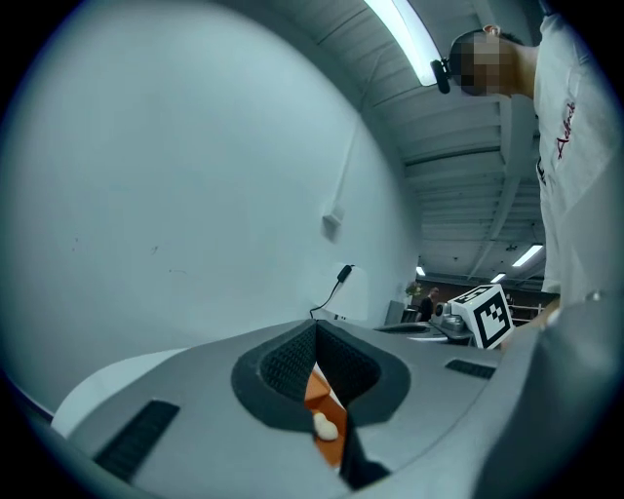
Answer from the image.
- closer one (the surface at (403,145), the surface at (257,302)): the surface at (257,302)
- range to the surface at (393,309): 1178 millimetres
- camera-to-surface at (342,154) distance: 707 millimetres
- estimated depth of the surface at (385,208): 1065 millimetres
